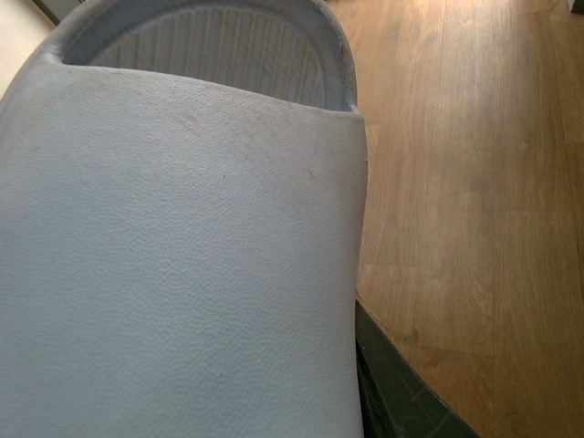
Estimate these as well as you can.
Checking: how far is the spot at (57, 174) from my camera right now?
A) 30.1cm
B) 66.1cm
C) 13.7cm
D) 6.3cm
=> D) 6.3cm
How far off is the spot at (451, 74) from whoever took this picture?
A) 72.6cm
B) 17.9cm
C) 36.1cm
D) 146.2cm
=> A) 72.6cm
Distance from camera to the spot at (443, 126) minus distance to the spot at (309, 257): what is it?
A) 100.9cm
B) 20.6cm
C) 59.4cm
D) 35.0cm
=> C) 59.4cm
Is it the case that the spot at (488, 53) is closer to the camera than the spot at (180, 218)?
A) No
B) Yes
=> A) No
